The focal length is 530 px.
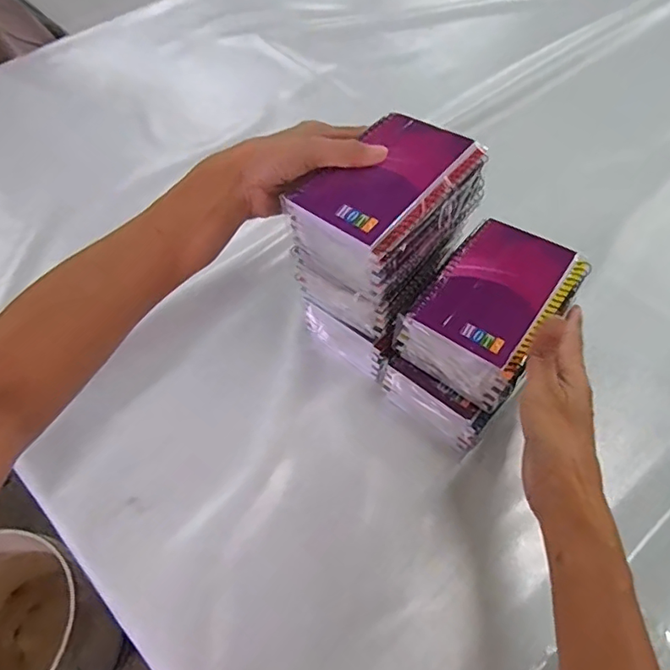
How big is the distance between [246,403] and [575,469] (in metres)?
0.276

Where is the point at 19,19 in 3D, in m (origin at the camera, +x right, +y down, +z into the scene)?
(-0.629, -0.629, 1.054)

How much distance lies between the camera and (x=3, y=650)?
1.066 m

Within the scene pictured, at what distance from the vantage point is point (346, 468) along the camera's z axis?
0.461 metres

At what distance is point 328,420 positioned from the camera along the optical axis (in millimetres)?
477

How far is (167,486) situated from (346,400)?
170 mm

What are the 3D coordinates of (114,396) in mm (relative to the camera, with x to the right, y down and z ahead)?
(-203, 56, 487)

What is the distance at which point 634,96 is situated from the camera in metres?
0.724

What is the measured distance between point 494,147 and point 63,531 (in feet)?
2.042

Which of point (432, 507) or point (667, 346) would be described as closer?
point (432, 507)

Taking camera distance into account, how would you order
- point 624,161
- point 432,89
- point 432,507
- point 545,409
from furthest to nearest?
point 432,89 > point 624,161 > point 432,507 > point 545,409

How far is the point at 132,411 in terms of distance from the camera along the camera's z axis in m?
0.477

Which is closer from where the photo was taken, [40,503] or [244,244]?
[40,503]

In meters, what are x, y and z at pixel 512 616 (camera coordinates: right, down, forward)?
(0.128, 0.204, 0.383)

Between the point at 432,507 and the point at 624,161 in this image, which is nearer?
the point at 432,507

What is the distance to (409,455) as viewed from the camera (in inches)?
18.23

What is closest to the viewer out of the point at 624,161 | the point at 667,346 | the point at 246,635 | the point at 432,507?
the point at 246,635

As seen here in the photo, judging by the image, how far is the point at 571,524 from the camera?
0.997 feet

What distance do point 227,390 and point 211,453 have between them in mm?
59

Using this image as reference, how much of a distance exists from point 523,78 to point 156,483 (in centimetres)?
69.3

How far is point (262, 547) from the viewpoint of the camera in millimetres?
429

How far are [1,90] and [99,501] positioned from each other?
624 millimetres

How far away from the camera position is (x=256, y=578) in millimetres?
418
